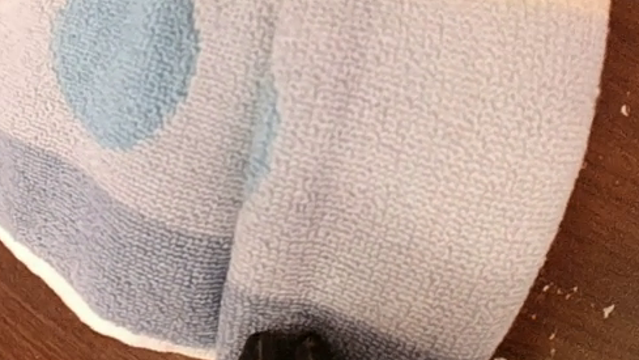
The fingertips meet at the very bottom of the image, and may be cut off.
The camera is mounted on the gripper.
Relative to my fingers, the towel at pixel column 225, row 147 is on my left.
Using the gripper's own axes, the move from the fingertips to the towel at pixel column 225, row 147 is 1.2 cm left, 4.7 cm up and 1.4 cm forward.
